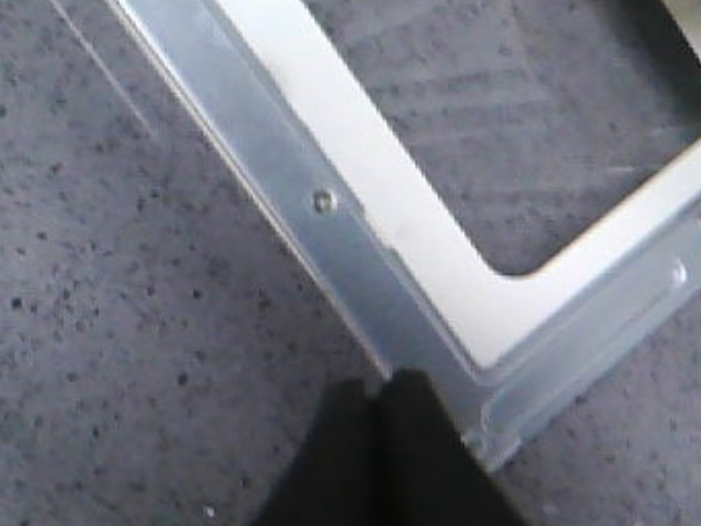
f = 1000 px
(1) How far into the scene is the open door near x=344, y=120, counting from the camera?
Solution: That's 10.0 inches.
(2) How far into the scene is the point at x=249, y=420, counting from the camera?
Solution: That's 11.0 inches.
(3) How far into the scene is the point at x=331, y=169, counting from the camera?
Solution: That's 10.0 inches.
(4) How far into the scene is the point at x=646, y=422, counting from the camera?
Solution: That's 12.5 inches.
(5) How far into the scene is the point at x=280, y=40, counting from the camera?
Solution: That's 9.8 inches.
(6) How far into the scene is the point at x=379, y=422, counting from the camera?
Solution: That's 4.0 inches.
